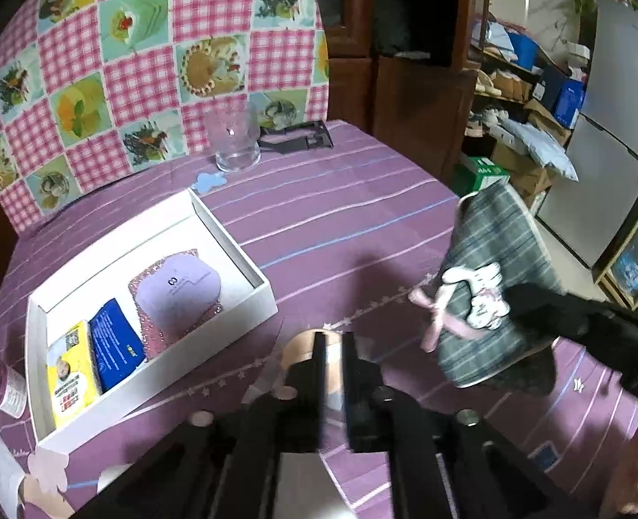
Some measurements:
- Relative to the point at (367, 80), how far back does the point at (548, 183) sit?
a: 64.5 cm
b: 118.8 cm
c: 35.0 cm
d: 218.7 cm
- c
- Let me check the distance from the point at (115, 334) to the point at (346, 488).
a: 46.3 cm
b: 23.5 cm
c: 12.0 cm
d: 6.1 cm
- b
- What distance separates the point at (346, 488) from the camera?
a: 21.7 cm
b: 12.7 cm
- b
- depth check: the point at (313, 447) vs the point at (402, 85), which is farther
a: the point at (402, 85)
b: the point at (313, 447)
- a
- The point at (478, 118) and the point at (115, 334): which of them is farther from the lens?
a: the point at (115, 334)
b: the point at (478, 118)
- b
- Roughly how far is the point at (548, 183) from the point at (478, 118) in the actual scene?
a: 45.8 cm
b: 105.2 cm
c: 69.4 cm
- a
